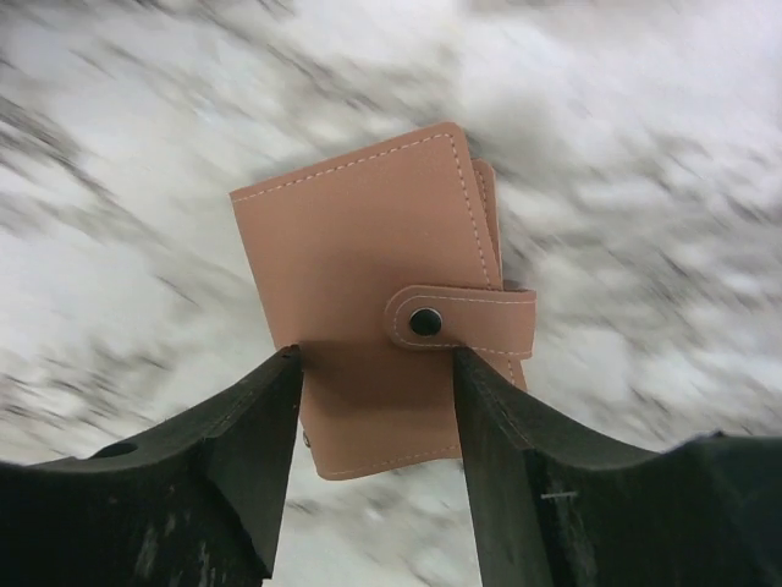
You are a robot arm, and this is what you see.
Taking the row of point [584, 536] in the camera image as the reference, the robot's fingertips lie above it.
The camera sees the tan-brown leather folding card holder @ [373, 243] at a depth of 13.8 centimeters.
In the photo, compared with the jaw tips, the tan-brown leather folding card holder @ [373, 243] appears higher.
